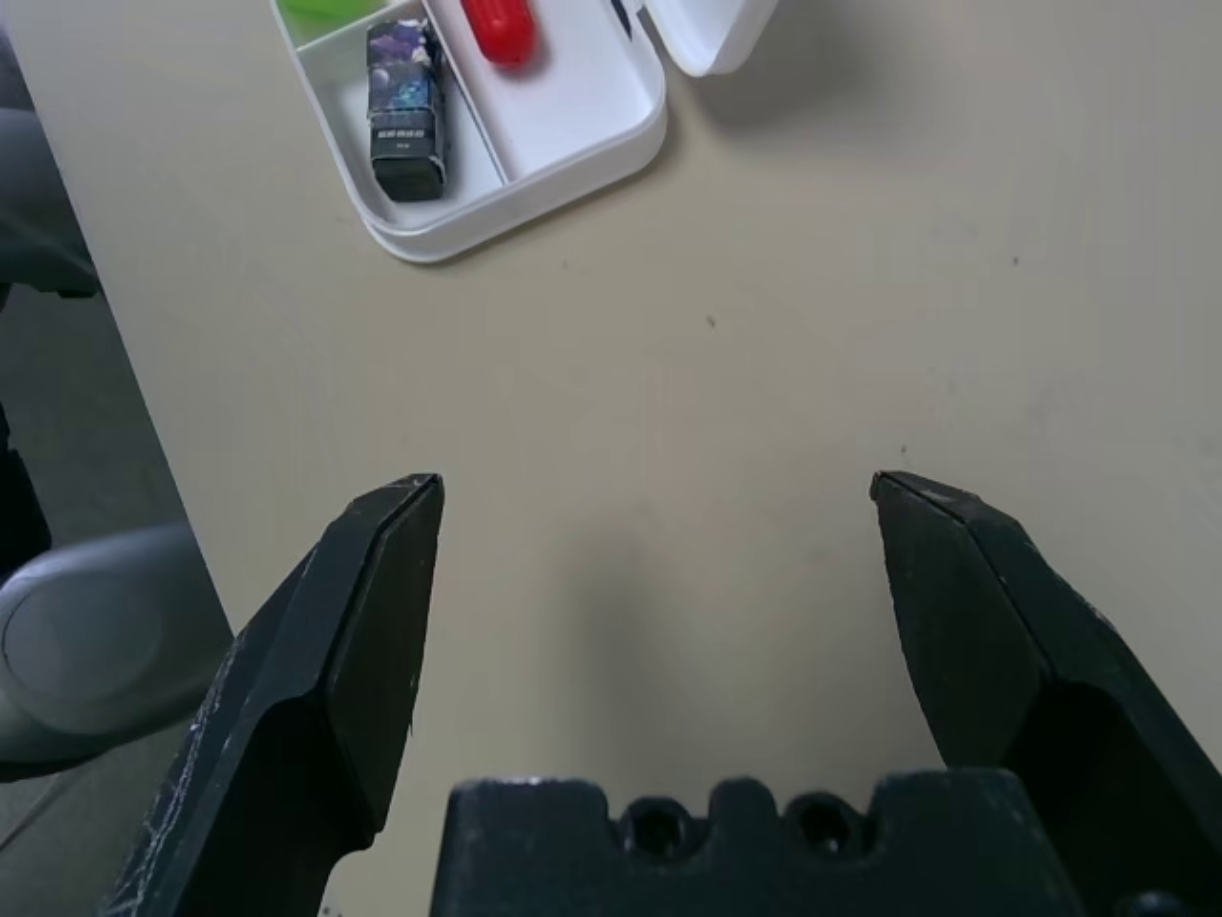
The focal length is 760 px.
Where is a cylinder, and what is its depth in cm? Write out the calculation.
Pixel: (501, 27)
Edges: (474, 34), (535, 34)
Size in the image = 535 - 474 = 61 px
Real size ≈ 1.6 cm
Depth = focal length · real size / size in the image = 760 · 1.6 / 61 = 19.9 cm
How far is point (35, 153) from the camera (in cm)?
38.7
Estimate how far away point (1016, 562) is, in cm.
8.9
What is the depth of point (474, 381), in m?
0.191
